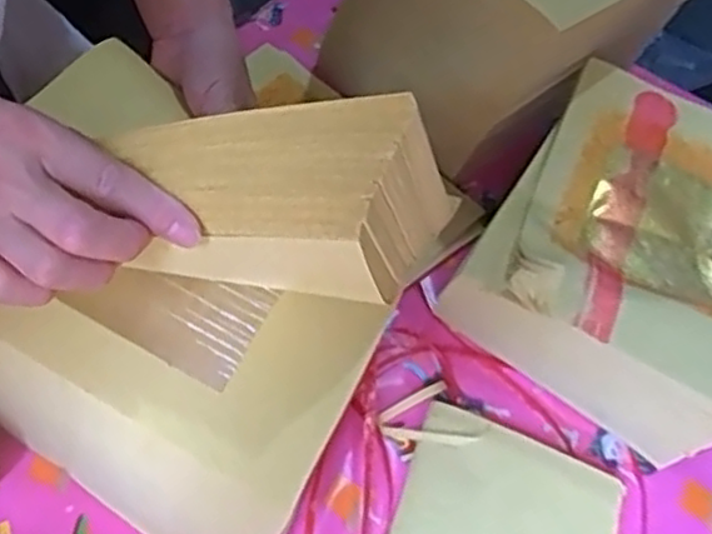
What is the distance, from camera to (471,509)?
0.501 m

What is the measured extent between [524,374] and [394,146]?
0.991 ft

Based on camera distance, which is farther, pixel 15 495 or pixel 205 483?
pixel 15 495

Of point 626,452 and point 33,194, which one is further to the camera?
point 626,452

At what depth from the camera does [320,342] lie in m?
0.424

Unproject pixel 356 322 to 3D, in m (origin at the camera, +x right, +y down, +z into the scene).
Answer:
(-0.003, 0.028, 0.429)

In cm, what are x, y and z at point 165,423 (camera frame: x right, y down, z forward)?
(-9.2, 7.5, 38.2)

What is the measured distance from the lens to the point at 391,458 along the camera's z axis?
0.523 m

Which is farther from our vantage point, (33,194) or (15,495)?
(15,495)

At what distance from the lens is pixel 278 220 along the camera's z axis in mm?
328

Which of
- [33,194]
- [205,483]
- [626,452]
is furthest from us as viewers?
[626,452]

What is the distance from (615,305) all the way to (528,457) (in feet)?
0.352

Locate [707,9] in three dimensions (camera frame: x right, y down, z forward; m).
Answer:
(0.768, -0.590, 1.959)

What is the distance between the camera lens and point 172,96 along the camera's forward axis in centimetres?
46.5

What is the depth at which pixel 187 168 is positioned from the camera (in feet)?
1.067

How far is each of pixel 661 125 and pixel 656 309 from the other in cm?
15.8

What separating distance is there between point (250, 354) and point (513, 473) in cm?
19.1

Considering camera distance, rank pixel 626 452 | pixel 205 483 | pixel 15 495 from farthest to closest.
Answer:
1. pixel 626 452
2. pixel 15 495
3. pixel 205 483

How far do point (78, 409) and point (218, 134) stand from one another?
0.172 metres

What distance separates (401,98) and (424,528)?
0.915ft

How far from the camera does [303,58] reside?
69.3 cm

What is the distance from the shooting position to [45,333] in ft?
1.281

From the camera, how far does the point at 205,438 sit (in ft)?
1.265
